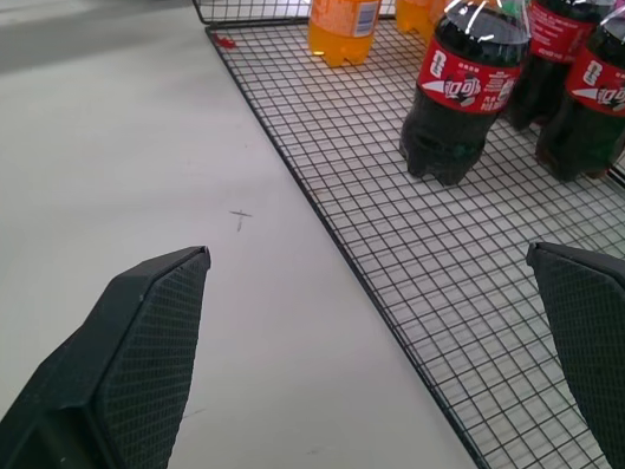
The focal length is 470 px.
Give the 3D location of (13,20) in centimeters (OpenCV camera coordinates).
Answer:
(-26.0, -18.6, 40.6)

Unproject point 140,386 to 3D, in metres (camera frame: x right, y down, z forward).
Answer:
(-0.025, 0.022, 0.067)

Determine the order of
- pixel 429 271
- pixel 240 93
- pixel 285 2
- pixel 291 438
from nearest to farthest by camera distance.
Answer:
pixel 291 438
pixel 429 271
pixel 240 93
pixel 285 2

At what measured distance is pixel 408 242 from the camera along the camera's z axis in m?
0.301

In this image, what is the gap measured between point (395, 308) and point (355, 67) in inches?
10.43

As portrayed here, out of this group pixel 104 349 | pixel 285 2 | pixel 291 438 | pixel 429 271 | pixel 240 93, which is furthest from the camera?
pixel 285 2

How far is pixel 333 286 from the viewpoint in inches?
10.62

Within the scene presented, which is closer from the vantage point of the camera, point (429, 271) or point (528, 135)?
point (429, 271)

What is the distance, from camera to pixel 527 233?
0.321 m

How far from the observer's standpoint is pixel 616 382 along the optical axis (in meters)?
0.071

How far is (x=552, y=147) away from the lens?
347 mm

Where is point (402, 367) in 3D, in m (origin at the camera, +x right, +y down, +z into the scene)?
(0.047, 0.070, 0.242)

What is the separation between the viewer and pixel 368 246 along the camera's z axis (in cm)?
29.4

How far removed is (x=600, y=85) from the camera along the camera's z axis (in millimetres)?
302

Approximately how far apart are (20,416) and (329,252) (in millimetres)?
235

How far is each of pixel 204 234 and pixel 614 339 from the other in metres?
0.239

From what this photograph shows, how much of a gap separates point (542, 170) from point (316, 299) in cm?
23.3

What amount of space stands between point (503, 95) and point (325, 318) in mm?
180

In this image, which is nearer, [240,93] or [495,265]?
[495,265]

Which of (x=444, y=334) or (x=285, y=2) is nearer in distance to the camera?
(x=444, y=334)

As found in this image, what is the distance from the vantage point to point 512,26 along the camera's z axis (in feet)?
0.872

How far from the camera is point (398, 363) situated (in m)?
0.243

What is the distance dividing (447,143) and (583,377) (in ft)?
0.829
